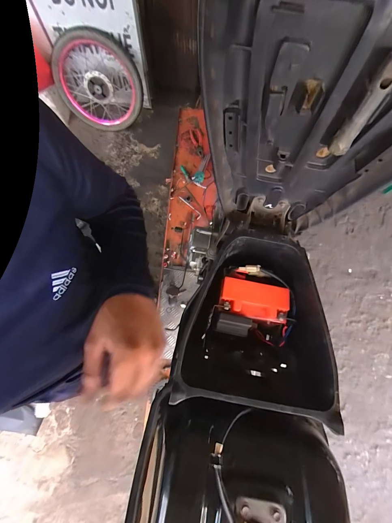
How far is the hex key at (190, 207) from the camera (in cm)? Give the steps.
Opposite edges: (180, 196), (199, 219)
True span across the view ≈ 15.0 cm
Apparent span = √((199 − 180)² + (219 − 196)²) = 30 px
Focal length ≈ 230 px
Distance = focal length × true span ÷ apparent span = 230 × 15.0 ÷ 30 = 115.0 cm
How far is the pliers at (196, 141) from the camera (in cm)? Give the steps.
Opposite edges: (191, 129), (202, 157)
True span across the view ≈ 15.9 cm
Apparent span = √((202 − 191)² + (157 − 129)²) = 30 px
Distance = focal length × true span ÷ apparent span = 230 × 15.9 ÷ 30 = 121.9 cm
